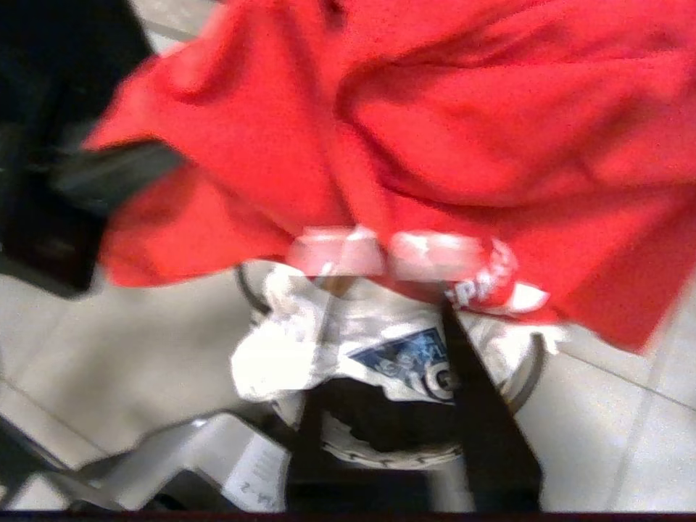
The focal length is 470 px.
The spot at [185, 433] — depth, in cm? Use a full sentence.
Seen from the camera, the spot at [185, 433] lies at a depth of 73.8 centimeters.

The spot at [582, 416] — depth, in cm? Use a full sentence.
Seen from the camera, the spot at [582, 416] lies at a depth of 79.4 centimeters.

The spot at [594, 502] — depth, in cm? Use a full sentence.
Seen from the camera, the spot at [594, 502] lies at a depth of 74.6 centimeters.

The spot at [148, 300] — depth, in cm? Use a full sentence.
Seen from the camera, the spot at [148, 300] lies at a depth of 109.8 centimeters.

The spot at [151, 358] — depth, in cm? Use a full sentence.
Seen from the camera, the spot at [151, 358] lies at a depth of 105.1 centimeters.

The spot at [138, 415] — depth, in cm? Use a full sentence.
Seen from the camera, the spot at [138, 415] lies at a depth of 100.4 centimeters.

